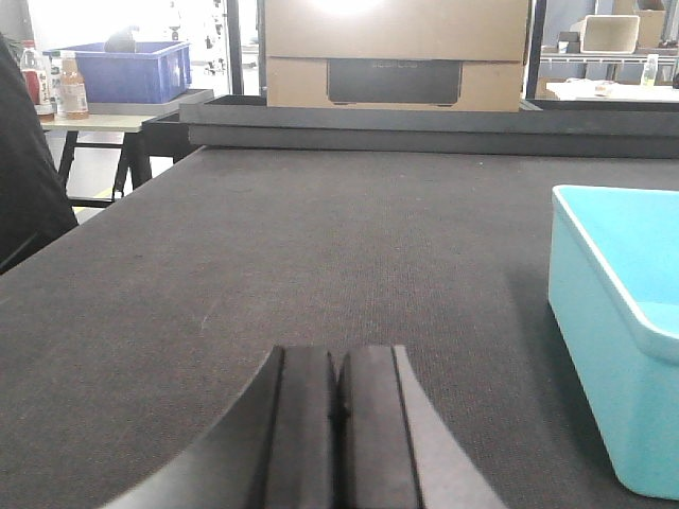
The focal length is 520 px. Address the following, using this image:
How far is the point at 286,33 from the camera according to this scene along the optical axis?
1.004 m

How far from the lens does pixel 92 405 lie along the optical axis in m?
0.340

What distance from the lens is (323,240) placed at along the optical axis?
0.606 meters

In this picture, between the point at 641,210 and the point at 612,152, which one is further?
the point at 612,152

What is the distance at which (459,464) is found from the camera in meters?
0.075

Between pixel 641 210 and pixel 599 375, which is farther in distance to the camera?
pixel 641 210

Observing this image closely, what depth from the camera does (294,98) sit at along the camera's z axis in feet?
3.419

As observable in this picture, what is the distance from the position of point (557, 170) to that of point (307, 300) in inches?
23.93

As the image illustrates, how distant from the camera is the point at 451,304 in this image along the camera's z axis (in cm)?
46.2

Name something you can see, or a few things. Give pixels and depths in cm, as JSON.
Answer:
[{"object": "belt", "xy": [266, 244], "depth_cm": 59.6}, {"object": "dark blue crate", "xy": [128, 72], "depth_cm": 173.0}, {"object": "bin", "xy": [610, 339], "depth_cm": 29.1}, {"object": "cardboard box", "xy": [395, 54], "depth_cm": 97.2}]

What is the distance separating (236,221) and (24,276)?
0.239m

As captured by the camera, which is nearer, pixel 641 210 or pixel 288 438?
pixel 288 438

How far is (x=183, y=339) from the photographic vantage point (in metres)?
0.410

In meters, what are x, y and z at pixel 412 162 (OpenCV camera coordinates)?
(0.153, -0.122, 0.941)

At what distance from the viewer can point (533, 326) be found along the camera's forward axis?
1.409 ft

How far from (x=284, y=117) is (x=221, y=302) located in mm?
648

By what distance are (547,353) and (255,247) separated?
320 mm

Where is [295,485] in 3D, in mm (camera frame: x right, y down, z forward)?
(-4, 35, 72)
